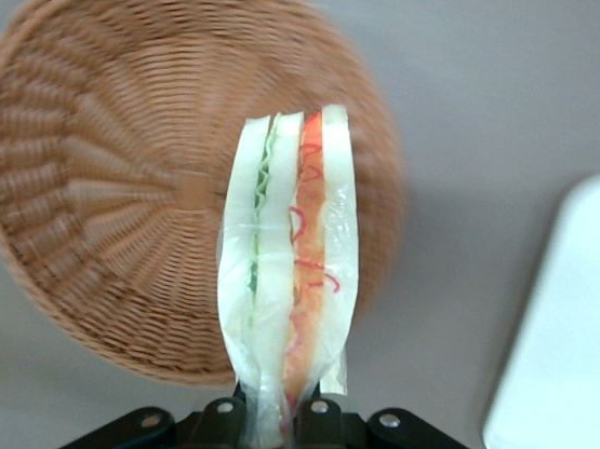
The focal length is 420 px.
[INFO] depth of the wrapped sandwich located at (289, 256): 5.4 inches
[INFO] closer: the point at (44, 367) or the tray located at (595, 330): the tray located at (595, 330)
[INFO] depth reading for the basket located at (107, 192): 13.4 inches
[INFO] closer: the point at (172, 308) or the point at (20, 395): the point at (172, 308)
